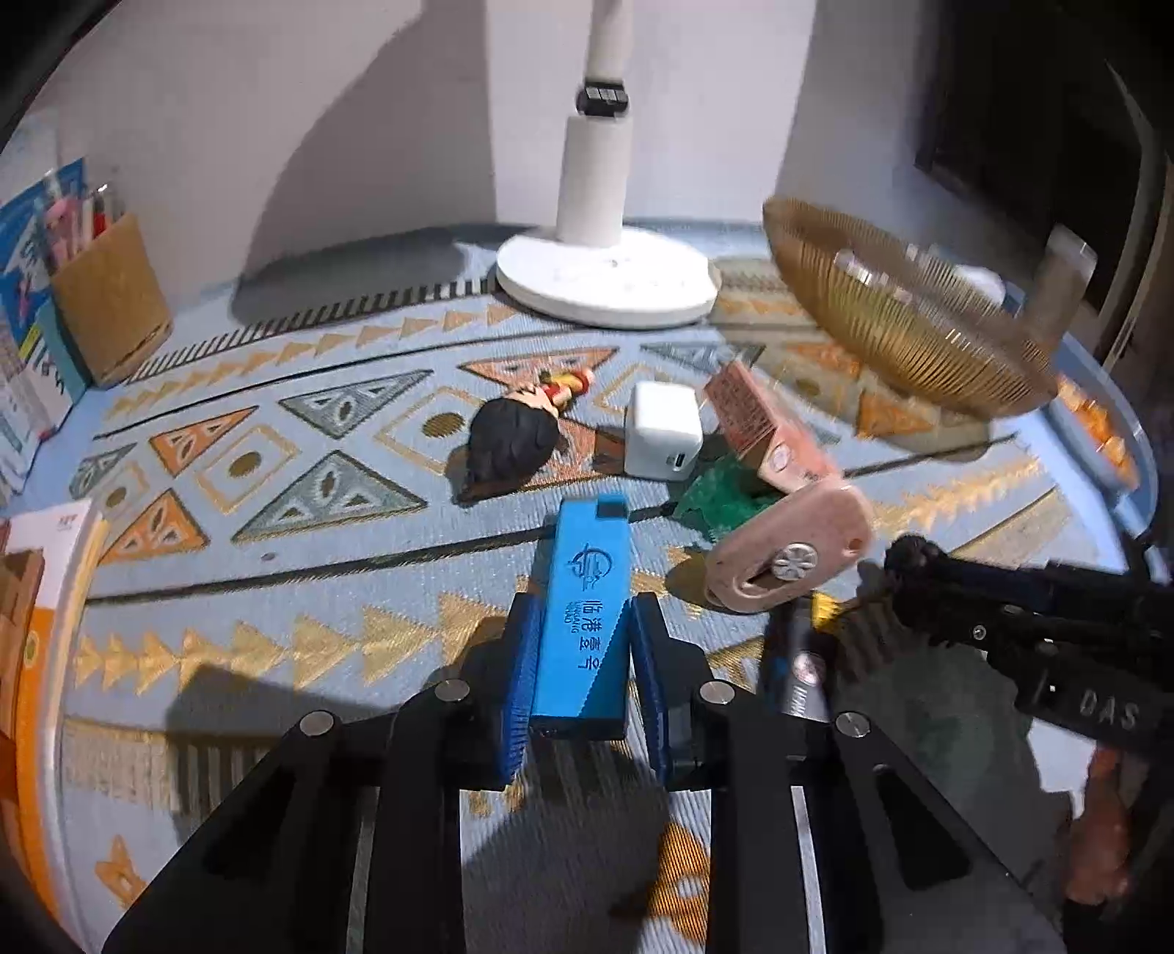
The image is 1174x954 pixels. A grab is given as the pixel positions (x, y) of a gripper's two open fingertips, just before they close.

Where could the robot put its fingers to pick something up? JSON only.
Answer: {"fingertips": [[445, 432], [593, 492]]}

